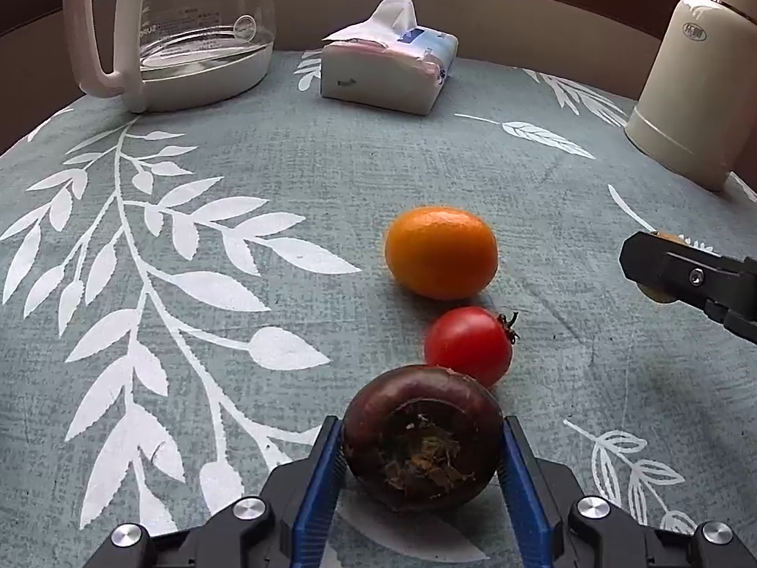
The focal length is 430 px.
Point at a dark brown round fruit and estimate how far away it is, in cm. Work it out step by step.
Pixel: (424, 429)
Endpoints: (343, 438), (501, 438)
Size in pixels = 501 - 343 = 158 px
Actual size ≈ 4.1 cm
Distance from the camera = focal length · actual size / size in pixels = 430 · 4.1 / 158 = 11.2 cm
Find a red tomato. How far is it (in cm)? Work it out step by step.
Pixel: (470, 341)
Endpoints: (428, 330), (511, 352)
Size in pixels = √((511 - 428)² + (352 - 330)²) = 86 px
Actual size ≈ 2.9 cm
Distance from the camera = focal length · actual size / size in pixels = 430 · 2.9 / 86 = 14.5 cm
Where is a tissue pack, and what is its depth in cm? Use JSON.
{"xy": [386, 63], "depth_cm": 27.3}
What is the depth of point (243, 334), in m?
0.147
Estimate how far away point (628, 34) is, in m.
0.472
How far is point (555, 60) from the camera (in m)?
0.496
